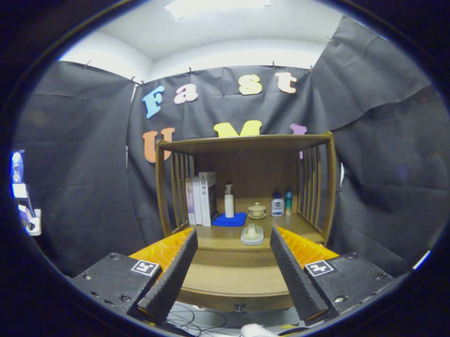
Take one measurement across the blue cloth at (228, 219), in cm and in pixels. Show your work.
Actual span ≈ 13.6 cm
Opposite edges: (214, 219), (245, 219)
Span in the image = 245 - 214 = 31 px
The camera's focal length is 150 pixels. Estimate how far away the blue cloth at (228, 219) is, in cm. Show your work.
Distance from the camera = focal length × actual span / span in the image = 150 × 13.6 / 31 = 65.8 cm
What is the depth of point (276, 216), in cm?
70.0
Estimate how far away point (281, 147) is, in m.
0.578
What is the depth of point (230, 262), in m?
0.464
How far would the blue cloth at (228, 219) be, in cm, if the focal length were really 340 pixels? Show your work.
Distance from the camera = focal length × actual span / span in the image = 340 × 13.6 / 31 = 149.2 cm
